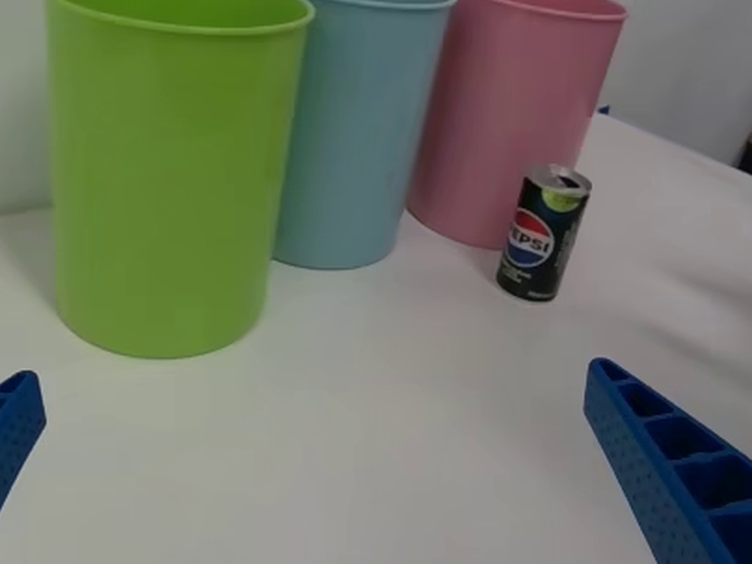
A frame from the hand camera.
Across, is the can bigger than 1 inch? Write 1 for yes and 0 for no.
1
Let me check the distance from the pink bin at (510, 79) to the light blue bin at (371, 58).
5.9 inches
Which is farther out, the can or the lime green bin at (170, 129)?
The can
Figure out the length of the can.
4.1 inches
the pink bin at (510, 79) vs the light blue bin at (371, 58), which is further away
The pink bin
